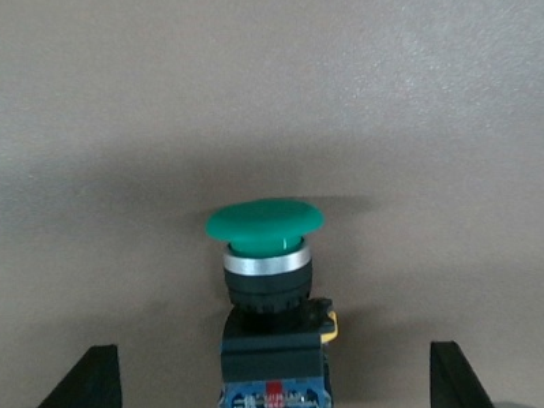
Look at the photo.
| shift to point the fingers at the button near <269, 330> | Left by 2 millimetres, then up by 5 millimetres |
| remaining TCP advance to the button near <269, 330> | 5 millimetres |
